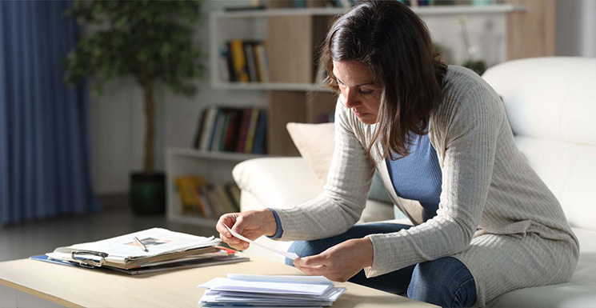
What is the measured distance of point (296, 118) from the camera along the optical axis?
422cm

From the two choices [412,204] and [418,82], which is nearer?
[418,82]

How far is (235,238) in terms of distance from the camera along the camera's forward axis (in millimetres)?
1535

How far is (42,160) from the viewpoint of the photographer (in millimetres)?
4340

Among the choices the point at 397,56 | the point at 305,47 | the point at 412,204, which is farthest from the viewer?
the point at 305,47

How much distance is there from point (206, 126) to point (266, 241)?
88.1 inches

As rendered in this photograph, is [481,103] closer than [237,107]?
Yes

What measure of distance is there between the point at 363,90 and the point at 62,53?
3393 millimetres

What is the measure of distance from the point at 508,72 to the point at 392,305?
50.7 inches

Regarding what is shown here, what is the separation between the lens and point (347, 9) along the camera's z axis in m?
3.72

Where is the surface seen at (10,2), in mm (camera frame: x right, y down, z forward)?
(-1581, -835, 4145)

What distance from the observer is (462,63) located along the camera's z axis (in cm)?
349

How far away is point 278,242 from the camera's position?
6.88 feet

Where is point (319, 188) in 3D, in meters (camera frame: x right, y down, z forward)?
(0.07, 0.11, 2.33)

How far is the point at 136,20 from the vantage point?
428 cm

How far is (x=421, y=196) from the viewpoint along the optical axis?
1.67 m

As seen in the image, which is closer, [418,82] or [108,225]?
[418,82]

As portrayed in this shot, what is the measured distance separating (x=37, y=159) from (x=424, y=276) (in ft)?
11.1

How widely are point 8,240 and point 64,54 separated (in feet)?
3.89

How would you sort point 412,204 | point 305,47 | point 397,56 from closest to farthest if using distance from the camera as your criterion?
point 397,56, point 412,204, point 305,47

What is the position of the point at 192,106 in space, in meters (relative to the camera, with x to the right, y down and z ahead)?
(-0.67, -0.30, 4.76)

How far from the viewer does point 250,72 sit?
13.8 ft

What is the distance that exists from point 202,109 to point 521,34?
2128 millimetres
